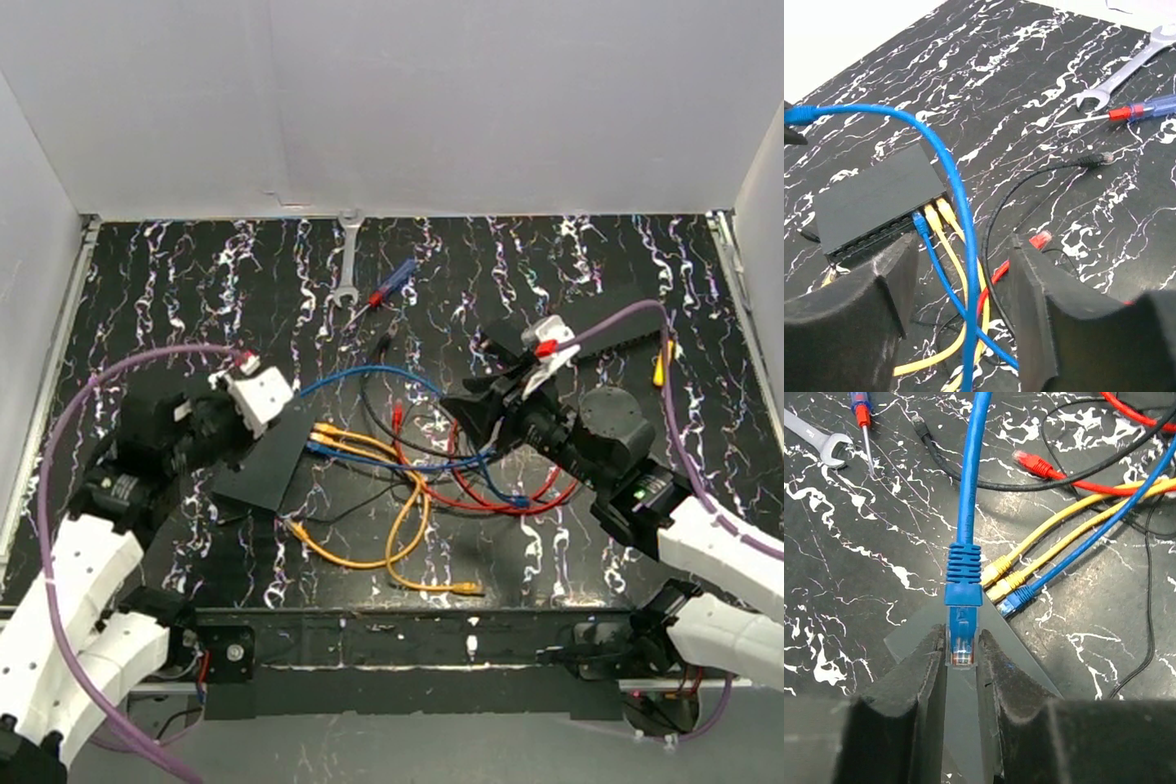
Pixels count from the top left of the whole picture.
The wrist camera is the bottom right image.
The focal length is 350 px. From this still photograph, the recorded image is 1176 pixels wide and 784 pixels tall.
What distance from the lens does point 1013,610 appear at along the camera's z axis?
0.300m

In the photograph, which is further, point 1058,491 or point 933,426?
point 933,426

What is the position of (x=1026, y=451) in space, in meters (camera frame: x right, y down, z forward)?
(0.045, -0.134, 0.348)

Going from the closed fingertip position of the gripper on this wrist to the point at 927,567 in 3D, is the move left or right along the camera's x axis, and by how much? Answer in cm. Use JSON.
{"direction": "left", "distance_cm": 4.4}

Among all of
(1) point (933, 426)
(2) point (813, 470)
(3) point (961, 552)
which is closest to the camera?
(3) point (961, 552)

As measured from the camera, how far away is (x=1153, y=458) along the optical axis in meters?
0.312

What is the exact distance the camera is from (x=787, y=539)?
0.409 m

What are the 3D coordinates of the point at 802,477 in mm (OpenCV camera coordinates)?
(-219, -136, 426)

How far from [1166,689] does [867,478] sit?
358 mm

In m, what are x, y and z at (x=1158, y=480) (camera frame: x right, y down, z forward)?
(0.144, -0.087, 0.290)

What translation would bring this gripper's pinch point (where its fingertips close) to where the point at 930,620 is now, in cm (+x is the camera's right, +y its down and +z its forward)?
(-3.6, 0.9, 15.8)

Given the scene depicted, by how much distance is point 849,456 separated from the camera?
411 mm

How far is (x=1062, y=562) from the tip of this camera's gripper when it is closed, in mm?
167

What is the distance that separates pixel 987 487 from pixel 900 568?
0.393 feet

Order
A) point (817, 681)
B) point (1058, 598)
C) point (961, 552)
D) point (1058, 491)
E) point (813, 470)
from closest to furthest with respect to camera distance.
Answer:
point (961, 552), point (1058, 598), point (1058, 491), point (817, 681), point (813, 470)

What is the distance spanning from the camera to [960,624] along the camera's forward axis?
0.121m

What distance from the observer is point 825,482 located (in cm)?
41.2

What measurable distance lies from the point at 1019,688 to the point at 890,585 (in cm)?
29.0

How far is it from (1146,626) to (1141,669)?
0.111ft

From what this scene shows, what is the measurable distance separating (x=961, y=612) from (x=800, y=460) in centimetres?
41.7

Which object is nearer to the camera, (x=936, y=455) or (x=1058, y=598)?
(x=1058, y=598)

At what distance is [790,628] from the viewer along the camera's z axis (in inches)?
14.86

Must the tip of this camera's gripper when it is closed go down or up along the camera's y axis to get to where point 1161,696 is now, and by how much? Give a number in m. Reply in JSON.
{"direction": "down", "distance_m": 0.062}

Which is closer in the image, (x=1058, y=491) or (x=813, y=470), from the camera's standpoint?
(x=1058, y=491)

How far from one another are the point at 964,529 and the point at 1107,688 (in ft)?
0.695

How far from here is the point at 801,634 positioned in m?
0.371

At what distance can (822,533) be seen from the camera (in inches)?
15.59
